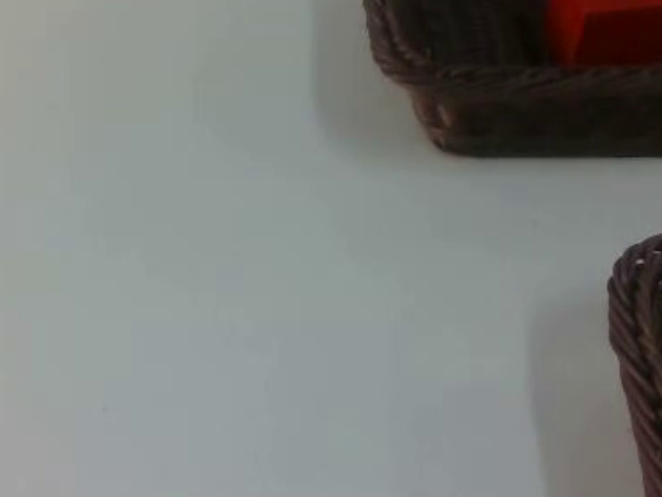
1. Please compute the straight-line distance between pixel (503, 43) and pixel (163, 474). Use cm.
around 31.3cm
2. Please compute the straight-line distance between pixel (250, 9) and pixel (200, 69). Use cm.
around 6.2cm
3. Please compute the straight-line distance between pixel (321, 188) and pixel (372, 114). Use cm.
around 6.4cm
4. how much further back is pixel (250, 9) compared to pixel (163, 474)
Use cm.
around 21.3cm
